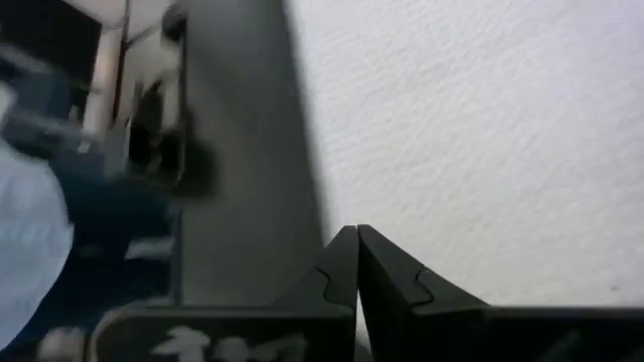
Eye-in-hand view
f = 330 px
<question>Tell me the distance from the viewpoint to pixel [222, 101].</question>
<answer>approximately 0.253 metres</answer>
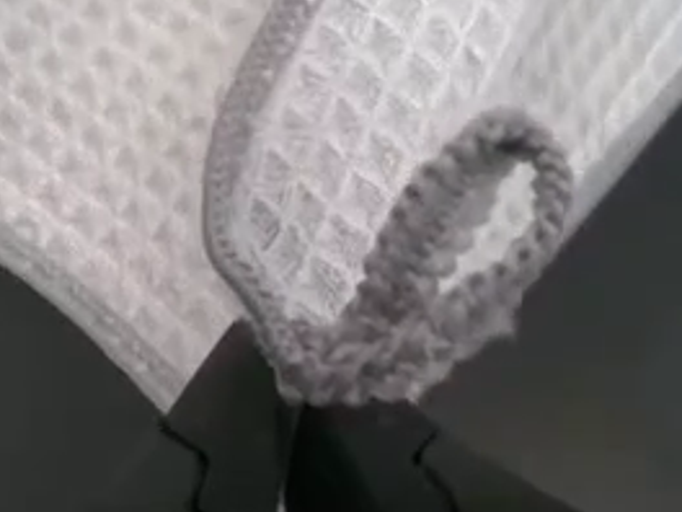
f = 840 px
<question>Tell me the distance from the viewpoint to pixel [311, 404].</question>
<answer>approximately 0.083 metres</answer>
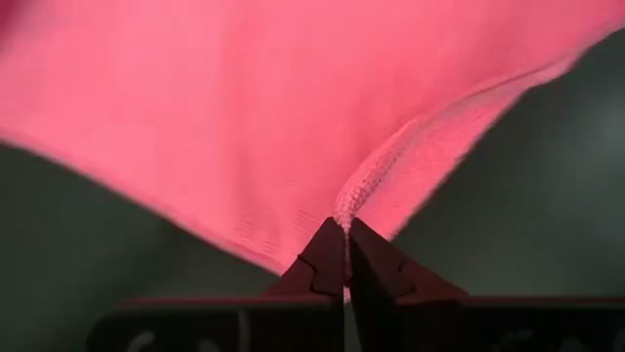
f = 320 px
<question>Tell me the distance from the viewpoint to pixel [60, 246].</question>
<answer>approximately 0.134 metres</answer>
